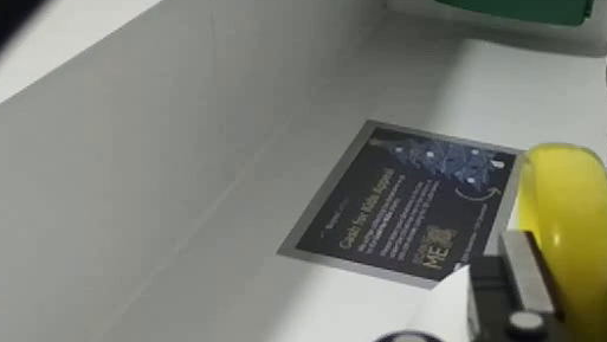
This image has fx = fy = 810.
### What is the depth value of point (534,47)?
132.0 centimetres, roughly.

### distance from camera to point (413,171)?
Point (413,171) sits about 101.2 centimetres away.

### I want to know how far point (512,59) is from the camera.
Somewhere near 128.4 centimetres.

